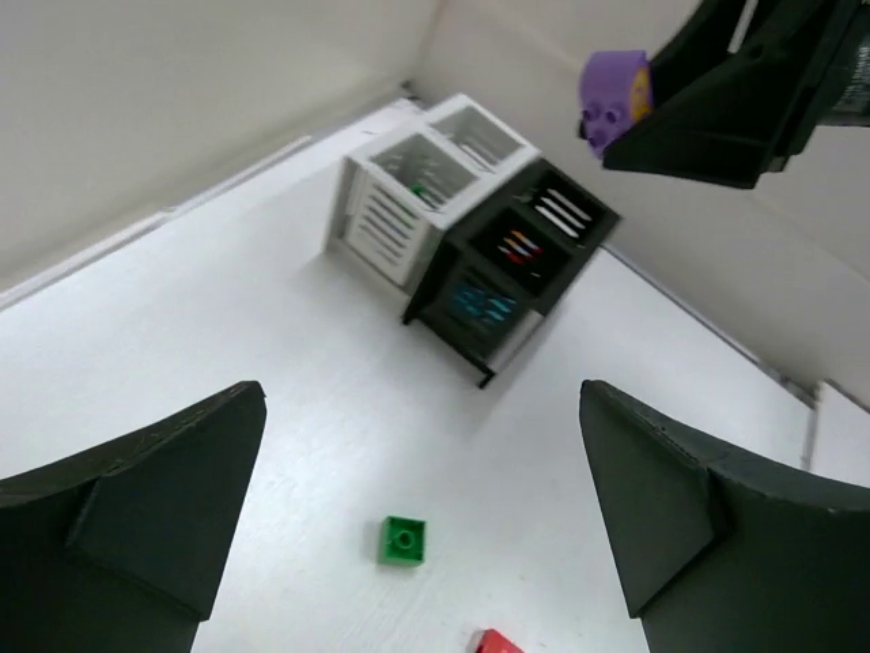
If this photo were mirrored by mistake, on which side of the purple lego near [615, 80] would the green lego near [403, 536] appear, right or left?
Right
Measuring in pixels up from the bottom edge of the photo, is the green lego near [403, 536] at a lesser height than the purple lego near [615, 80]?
Yes
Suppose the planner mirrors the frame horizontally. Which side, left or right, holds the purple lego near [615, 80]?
Left
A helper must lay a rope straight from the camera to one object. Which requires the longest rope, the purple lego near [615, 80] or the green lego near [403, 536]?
The green lego
